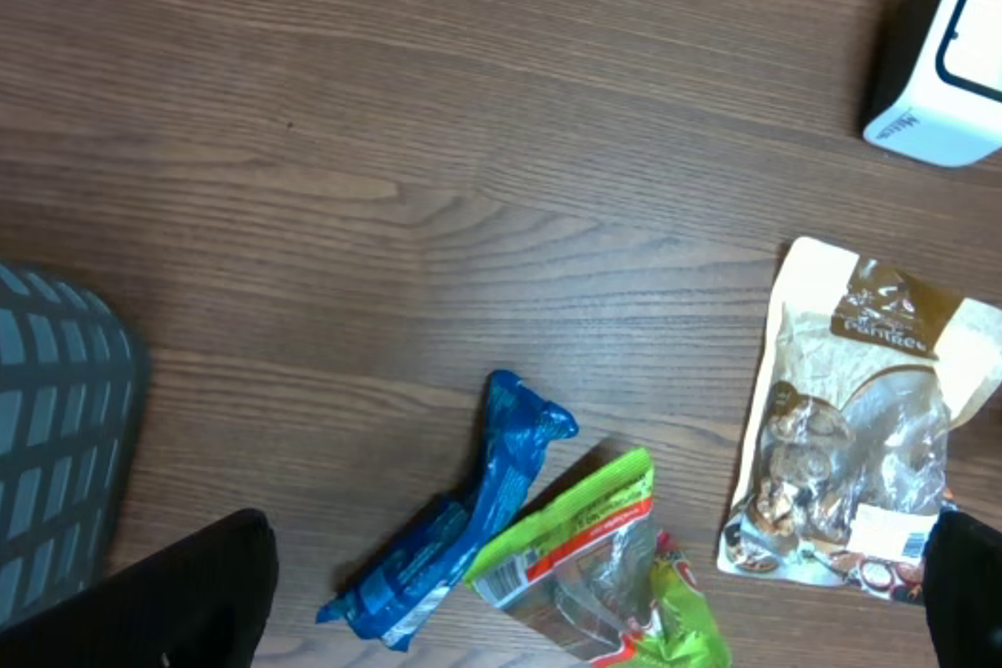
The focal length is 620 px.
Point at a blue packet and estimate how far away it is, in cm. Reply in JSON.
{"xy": [391, 598], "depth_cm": 34.1}
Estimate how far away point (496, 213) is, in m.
0.396
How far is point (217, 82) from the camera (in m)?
0.369
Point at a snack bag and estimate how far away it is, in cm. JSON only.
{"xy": [889, 355], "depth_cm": 44.2}
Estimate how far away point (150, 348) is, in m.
0.359
